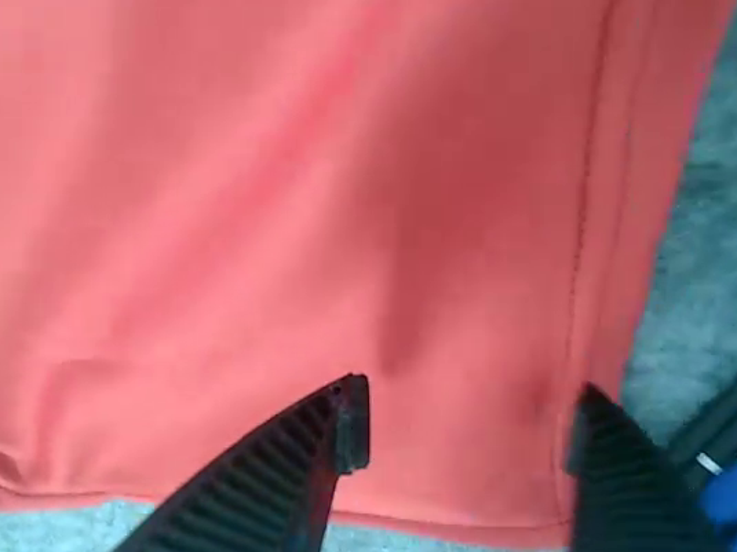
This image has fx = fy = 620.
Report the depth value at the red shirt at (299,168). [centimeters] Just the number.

11.9

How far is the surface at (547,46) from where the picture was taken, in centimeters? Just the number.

10.7

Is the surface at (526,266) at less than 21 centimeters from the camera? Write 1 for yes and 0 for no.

1

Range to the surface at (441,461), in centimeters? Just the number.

15.3

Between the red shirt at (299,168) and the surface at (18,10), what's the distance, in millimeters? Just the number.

53

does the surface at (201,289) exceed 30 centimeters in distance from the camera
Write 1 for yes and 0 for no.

0

